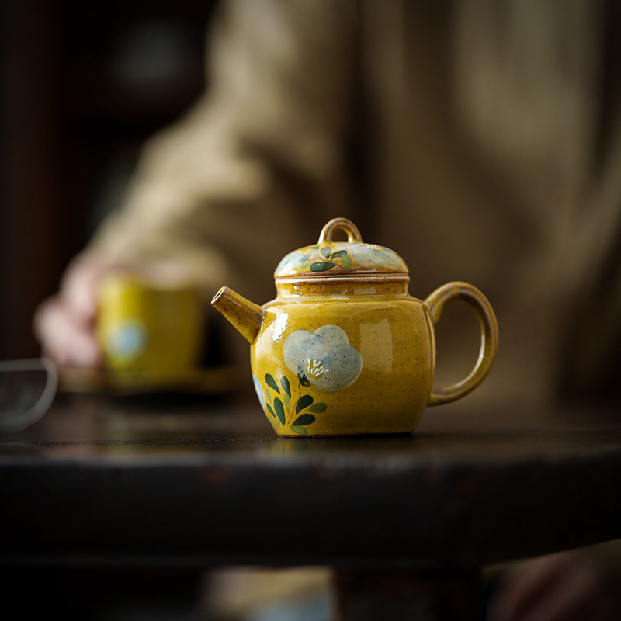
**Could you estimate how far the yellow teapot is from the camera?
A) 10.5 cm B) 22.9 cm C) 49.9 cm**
C

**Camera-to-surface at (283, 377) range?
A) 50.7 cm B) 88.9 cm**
A

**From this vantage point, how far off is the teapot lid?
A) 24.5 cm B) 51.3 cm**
B

